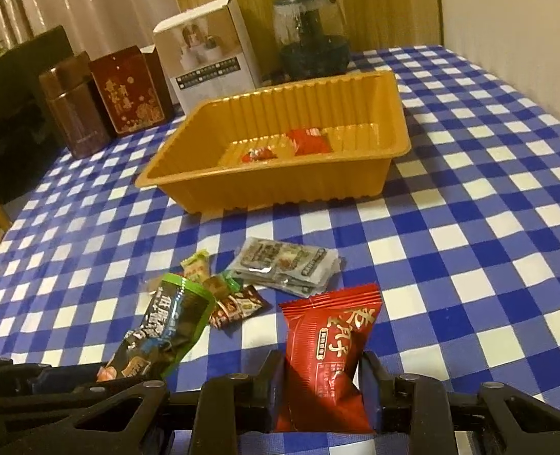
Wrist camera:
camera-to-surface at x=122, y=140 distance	68.4cm
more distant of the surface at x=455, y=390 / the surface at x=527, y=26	the surface at x=527, y=26
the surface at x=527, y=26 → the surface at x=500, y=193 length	30.0cm
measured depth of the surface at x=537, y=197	30.8cm
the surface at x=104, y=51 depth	141.6cm
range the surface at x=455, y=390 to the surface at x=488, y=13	58.9cm
